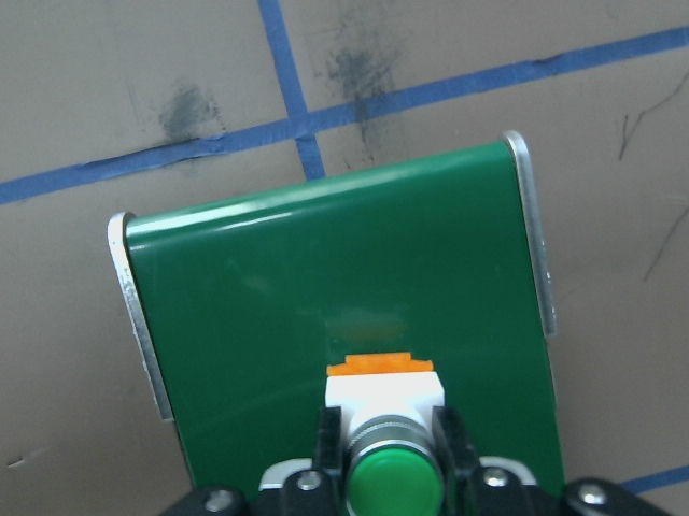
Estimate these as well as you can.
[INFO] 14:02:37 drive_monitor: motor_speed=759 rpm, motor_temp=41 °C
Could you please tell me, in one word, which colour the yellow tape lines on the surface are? Blue
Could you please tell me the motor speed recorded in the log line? 759 rpm
What is the distance between the camera and the button @ (393, 473)? Tell me briefly. Looks like 12.9 cm.
Distance from camera to the spot at (23, 170) minus distance to the spot at (225, 334): what is it? Tell me briefly. Roughly 5.4 cm farther from the camera.
Tell me how far it is between the button @ (393, 473) and the belt @ (324, 280). Tell me briefly. Roughly 8.1 cm.
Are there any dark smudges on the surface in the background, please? Yes, there are dark smudges on it.
What's the z-distance of the belt @ (324, 280) from the camera? Tell me briefly. Somewhere near 19.1 cm.
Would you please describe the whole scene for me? A wide, glossy green surface with metal strips along its sides sits on a brownish surface marked with crossing tape lines and dark smudges. At the bottom edge, a round green cap with a silver ring is seen in front of a white piece with an orange part, with dark gripper parts and screws on either side.
